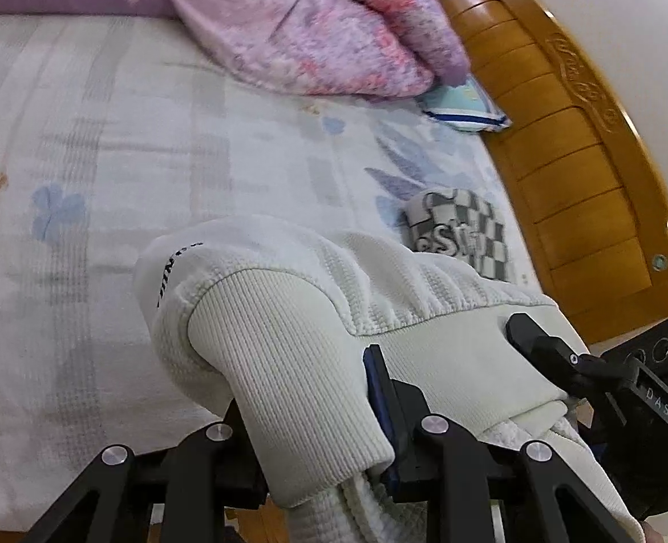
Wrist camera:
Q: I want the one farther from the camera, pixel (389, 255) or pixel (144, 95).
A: pixel (144, 95)
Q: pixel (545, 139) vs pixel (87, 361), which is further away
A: pixel (545, 139)
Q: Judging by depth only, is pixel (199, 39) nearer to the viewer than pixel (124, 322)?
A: No
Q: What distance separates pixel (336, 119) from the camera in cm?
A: 77.4
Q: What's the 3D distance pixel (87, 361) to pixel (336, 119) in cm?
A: 71.1
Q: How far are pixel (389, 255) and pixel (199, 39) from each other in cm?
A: 71.7
